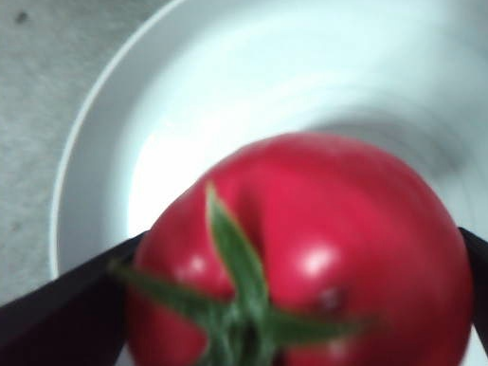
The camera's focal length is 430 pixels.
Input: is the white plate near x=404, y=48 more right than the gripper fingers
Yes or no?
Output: yes
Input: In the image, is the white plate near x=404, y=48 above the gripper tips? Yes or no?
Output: yes
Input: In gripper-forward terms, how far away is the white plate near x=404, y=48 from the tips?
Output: 3.9 cm
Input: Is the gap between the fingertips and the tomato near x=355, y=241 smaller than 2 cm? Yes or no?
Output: no
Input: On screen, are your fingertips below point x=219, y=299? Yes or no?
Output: no
